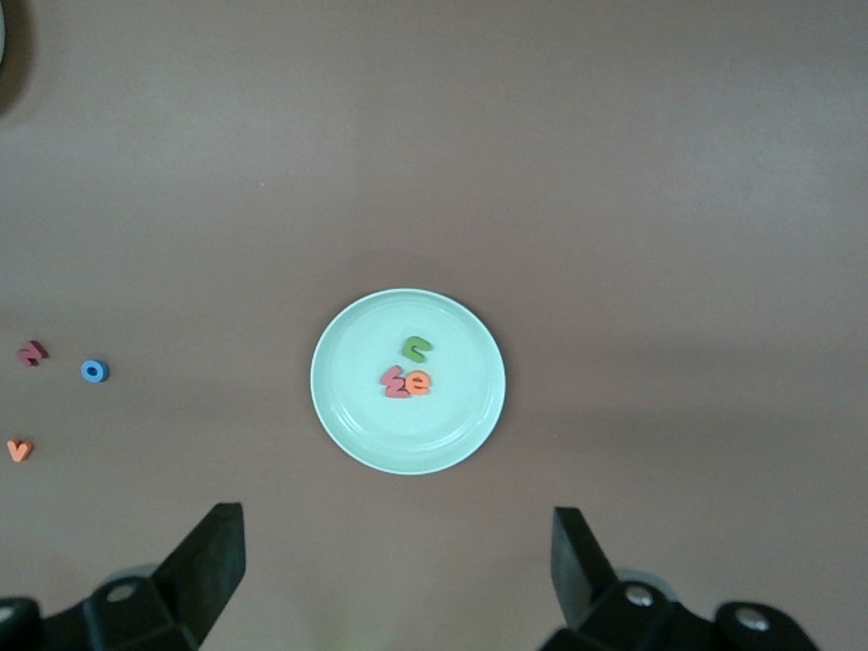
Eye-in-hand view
The blue plate @ x=414, y=434: how wide? I need it in inches.
7.8
